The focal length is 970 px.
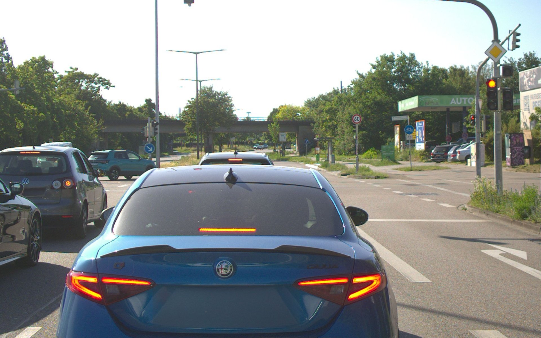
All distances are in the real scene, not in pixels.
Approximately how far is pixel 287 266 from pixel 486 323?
4578 mm

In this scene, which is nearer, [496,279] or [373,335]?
[373,335]

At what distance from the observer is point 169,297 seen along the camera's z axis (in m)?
4.61

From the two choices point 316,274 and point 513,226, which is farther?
point 513,226

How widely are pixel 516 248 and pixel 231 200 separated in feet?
37.0

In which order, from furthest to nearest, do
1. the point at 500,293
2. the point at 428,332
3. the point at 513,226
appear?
the point at 513,226
the point at 500,293
the point at 428,332

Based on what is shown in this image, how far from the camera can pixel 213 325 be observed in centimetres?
459

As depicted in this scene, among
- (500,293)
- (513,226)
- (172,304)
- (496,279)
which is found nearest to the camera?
(172,304)

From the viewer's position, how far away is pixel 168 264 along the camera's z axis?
4.59 meters

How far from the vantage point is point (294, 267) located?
15.0 feet

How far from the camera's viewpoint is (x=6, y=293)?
33.3 ft

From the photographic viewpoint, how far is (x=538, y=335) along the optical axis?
815cm

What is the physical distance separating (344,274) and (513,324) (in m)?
4.48

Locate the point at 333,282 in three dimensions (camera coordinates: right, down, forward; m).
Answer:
(0.31, 0.56, 4.63)

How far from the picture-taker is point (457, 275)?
11994 mm

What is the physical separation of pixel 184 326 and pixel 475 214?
19.5 m

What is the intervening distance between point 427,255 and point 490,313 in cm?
513

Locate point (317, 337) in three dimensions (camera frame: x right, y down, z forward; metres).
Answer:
(0.23, 0.81, 4.60)

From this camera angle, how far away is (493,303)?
989 cm

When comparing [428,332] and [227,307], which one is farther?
[428,332]

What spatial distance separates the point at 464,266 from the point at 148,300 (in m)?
9.08

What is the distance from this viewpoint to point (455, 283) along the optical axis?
11327 mm

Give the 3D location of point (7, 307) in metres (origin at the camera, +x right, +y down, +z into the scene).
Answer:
(-2.52, 1.36, 9.30)
